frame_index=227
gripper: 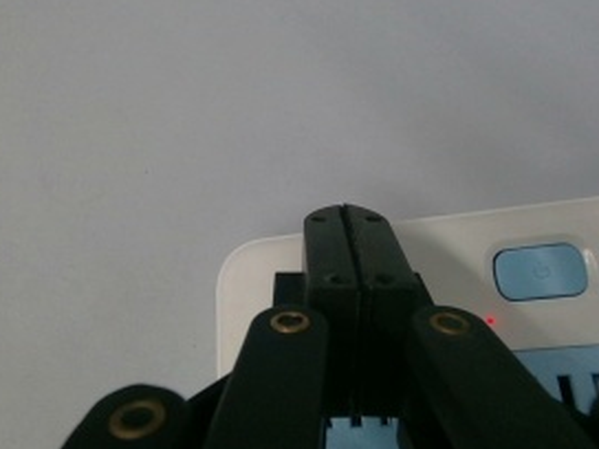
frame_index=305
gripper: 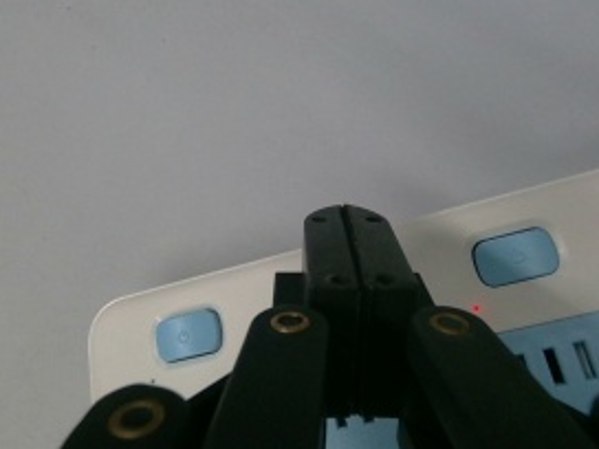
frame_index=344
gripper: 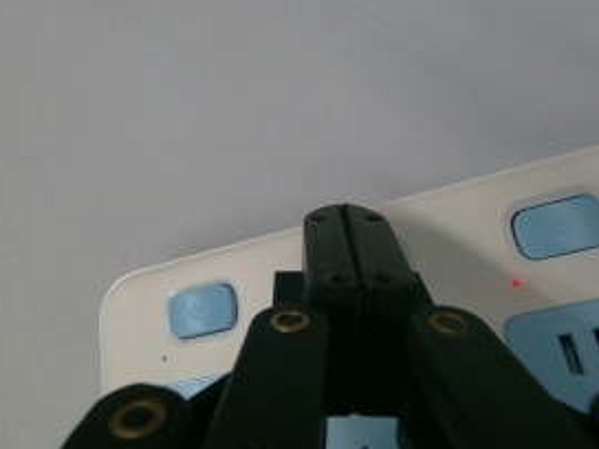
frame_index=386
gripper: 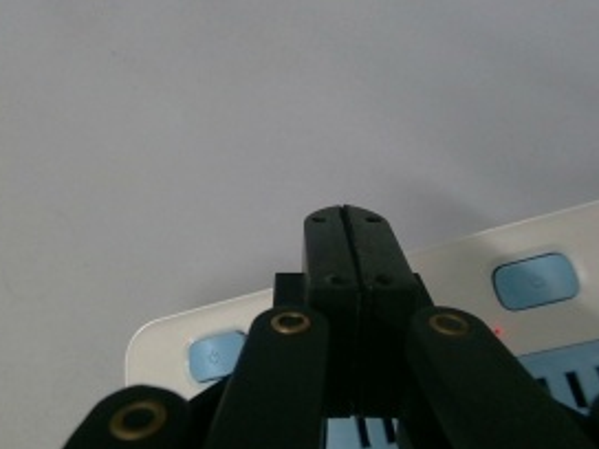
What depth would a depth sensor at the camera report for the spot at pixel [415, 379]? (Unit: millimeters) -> 69 mm
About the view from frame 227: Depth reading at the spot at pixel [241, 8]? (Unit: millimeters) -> 174 mm
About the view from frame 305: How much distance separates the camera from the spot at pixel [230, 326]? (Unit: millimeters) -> 123 mm
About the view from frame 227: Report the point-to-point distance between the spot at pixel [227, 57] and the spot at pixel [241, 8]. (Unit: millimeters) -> 22 mm
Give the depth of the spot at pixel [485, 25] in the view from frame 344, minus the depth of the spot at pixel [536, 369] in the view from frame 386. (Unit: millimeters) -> 37 mm
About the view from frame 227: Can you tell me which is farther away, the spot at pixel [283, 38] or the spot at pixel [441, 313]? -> the spot at pixel [283, 38]
